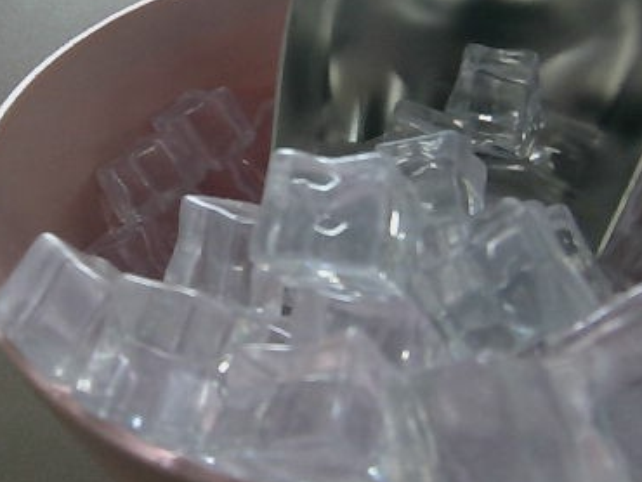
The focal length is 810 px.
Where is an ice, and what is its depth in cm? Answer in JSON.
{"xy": [45, 309], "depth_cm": 17.5}
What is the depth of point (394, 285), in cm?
17.9
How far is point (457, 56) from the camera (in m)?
0.227
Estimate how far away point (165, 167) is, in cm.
25.5
